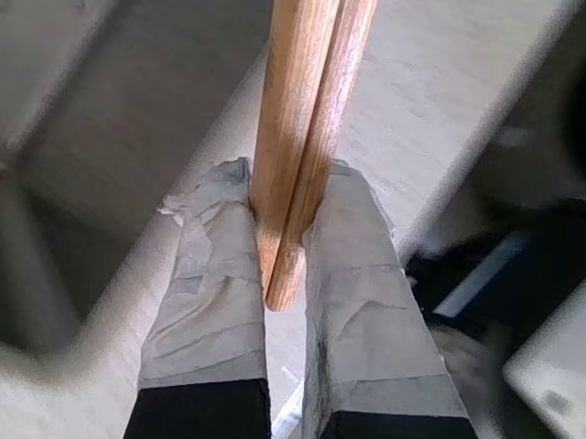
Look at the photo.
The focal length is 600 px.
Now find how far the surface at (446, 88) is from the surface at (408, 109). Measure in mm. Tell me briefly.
About 21 millimeters, straight-line.

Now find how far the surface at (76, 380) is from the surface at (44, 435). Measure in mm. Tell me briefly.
About 25 millimeters, straight-line.

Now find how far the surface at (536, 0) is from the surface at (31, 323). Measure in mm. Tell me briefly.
About 254 millimeters, straight-line.

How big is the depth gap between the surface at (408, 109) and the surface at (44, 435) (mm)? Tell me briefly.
About 48 millimeters further away.

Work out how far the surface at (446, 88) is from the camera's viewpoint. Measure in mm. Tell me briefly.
Estimated at 266 millimeters.

